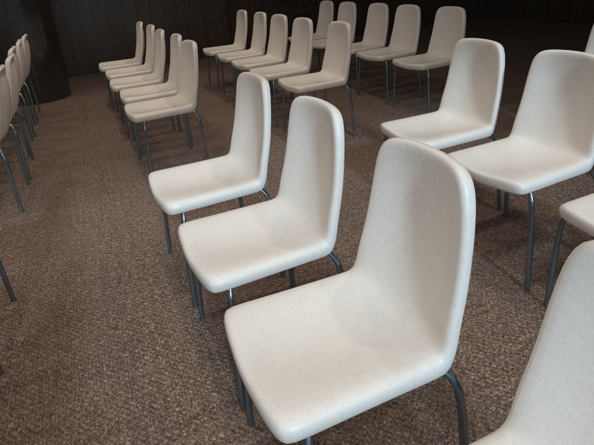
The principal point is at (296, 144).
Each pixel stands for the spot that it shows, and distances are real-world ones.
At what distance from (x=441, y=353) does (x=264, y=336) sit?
43 centimetres

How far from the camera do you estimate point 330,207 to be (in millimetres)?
1661

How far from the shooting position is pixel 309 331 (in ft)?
4.29

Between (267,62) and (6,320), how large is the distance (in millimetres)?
3388

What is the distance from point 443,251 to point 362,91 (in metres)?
4.42

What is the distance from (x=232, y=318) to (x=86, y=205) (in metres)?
2.25

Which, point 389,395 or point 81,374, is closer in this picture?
point 389,395

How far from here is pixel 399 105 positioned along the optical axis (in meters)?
4.90

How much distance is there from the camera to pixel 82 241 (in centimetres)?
281

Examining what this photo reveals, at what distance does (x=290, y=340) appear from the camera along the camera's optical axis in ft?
4.20

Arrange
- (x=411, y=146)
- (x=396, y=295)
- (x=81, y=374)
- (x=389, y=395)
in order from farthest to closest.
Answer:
(x=81, y=374)
(x=396, y=295)
(x=411, y=146)
(x=389, y=395)

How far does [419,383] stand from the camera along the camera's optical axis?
1.13m

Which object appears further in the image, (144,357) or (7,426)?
(144,357)

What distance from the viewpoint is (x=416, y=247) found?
1330mm

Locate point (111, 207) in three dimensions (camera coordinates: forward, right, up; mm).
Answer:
(3212, -1175, -399)

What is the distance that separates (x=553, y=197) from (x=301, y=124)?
5.80ft

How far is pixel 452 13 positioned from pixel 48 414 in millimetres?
4183

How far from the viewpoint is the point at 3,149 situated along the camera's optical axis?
457cm

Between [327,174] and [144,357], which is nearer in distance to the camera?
[327,174]

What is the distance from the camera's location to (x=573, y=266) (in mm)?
843

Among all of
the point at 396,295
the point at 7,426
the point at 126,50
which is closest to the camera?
the point at 396,295

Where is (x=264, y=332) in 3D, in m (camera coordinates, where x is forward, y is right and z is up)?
(1.30, -0.08, -0.48)

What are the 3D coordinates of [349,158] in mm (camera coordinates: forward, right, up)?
(3686, 381, -105)
